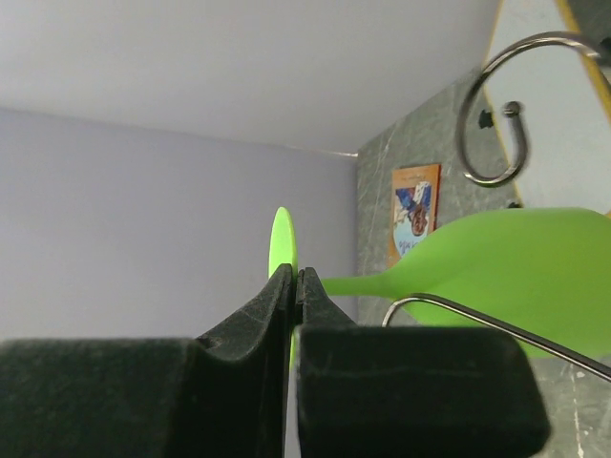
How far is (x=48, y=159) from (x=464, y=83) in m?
0.788

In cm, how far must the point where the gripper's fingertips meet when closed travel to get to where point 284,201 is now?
76.0

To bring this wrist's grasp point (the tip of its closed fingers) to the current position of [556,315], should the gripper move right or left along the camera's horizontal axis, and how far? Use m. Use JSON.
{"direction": "right", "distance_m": 0.109}

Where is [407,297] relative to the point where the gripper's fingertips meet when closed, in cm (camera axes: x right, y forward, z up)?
(4.6, 2.3, -1.6)

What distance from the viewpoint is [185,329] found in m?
0.776

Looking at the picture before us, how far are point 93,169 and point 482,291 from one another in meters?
0.804

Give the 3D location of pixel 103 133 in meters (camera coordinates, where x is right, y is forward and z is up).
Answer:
(-0.436, 0.775, 0.194)

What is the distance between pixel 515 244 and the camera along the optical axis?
0.169 metres

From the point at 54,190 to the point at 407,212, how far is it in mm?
690

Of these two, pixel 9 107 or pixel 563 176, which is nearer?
pixel 563 176

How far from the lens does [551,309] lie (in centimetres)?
16.1

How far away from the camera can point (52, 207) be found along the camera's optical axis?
2.370ft

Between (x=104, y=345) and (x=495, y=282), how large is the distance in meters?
0.165

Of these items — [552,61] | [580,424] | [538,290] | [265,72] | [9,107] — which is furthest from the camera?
[9,107]

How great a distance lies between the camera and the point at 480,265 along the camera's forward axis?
6.61 inches

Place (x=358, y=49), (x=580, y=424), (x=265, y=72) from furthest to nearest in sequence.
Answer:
(x=265, y=72), (x=358, y=49), (x=580, y=424)

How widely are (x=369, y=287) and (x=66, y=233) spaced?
29.48 inches

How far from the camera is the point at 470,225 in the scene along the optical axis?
0.601 feet

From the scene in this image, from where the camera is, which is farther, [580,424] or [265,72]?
[265,72]

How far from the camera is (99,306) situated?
28.58 inches

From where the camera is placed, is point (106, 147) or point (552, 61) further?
point (106, 147)

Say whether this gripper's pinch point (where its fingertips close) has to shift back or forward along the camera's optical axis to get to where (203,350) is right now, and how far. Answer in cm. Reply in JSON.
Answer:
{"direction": "back", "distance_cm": 11.2}

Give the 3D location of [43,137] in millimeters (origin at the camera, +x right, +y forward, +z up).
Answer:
(-532, 733, 175)

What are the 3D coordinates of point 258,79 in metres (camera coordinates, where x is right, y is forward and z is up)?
(-0.093, 0.636, 0.249)

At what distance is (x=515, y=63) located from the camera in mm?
428

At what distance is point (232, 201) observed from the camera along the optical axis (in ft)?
2.807

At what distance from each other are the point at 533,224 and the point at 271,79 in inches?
21.73
